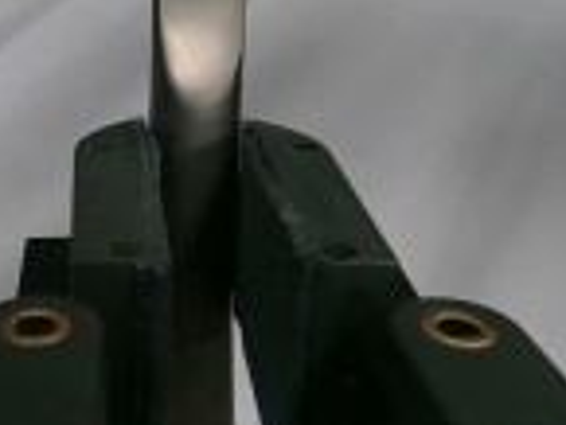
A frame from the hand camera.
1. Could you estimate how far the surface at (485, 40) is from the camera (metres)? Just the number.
0.294
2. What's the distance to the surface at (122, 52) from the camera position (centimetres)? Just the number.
25.4
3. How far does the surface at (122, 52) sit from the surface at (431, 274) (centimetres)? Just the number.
11.0
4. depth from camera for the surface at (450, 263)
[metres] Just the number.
0.229
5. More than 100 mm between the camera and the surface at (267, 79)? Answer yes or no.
Yes.
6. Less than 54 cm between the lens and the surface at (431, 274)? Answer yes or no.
Yes.
